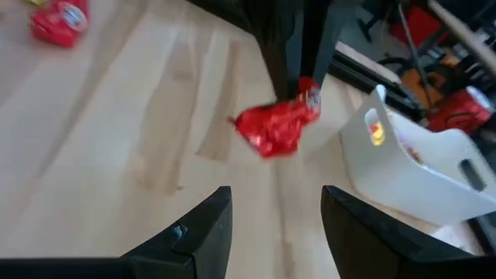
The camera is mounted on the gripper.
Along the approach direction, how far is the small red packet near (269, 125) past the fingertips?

about 0.017 meters

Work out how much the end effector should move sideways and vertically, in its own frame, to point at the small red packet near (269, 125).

0.005 meters to the left, 0.026 meters up

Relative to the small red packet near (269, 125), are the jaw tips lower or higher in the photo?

lower

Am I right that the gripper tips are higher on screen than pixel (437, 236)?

yes

